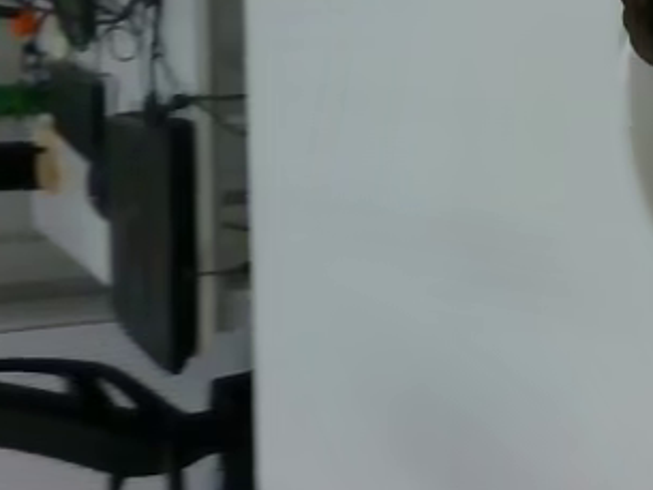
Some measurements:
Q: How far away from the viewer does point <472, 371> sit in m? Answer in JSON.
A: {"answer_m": 0.55}
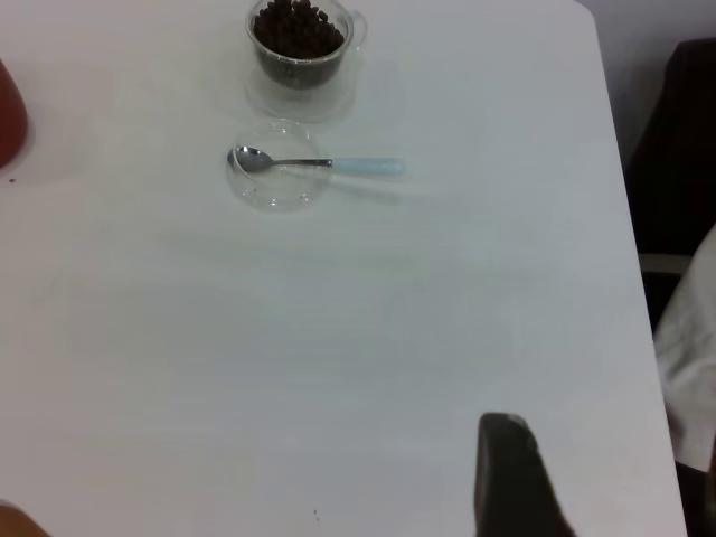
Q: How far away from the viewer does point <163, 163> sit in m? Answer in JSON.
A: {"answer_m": 0.56}
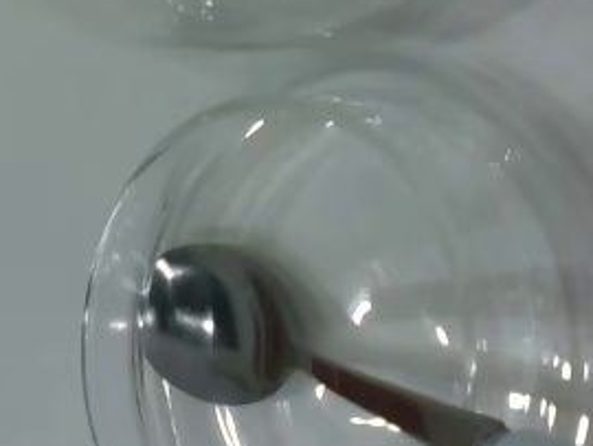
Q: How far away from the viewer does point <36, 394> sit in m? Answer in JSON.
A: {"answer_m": 0.25}
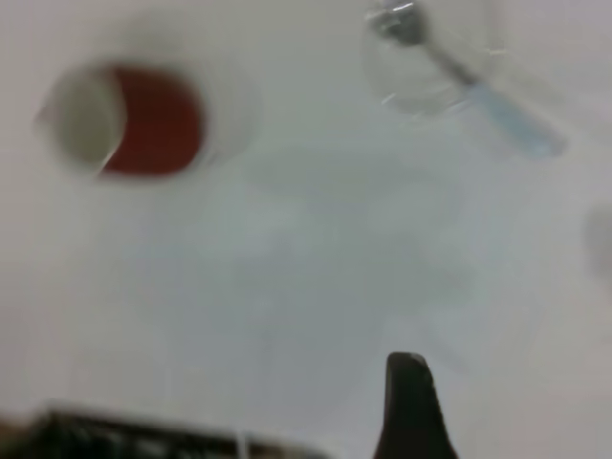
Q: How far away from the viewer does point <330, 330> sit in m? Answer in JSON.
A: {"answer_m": 0.44}
